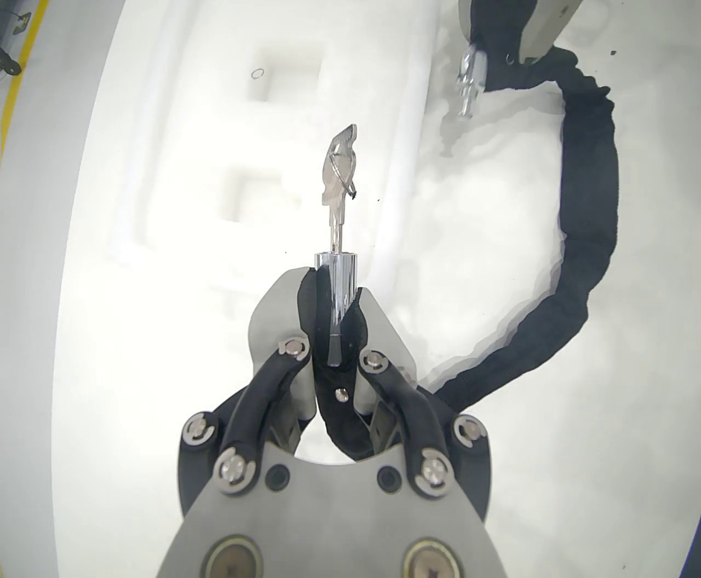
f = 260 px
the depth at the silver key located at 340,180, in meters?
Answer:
The range from the camera to the silver key located at 340,180 is 0.106 meters.
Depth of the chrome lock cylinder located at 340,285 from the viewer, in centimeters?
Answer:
The depth of the chrome lock cylinder located at 340,285 is 10.9 centimeters.
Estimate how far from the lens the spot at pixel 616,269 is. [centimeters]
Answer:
The z-distance from the camera to the spot at pixel 616,269 is 18.3 centimeters.
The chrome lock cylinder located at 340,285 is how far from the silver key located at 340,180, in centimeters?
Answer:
The actual distance between the silver key located at 340,180 and the chrome lock cylinder located at 340,285 is close to 4.3 centimeters.
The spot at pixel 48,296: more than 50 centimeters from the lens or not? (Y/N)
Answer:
N
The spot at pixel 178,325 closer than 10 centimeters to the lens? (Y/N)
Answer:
N
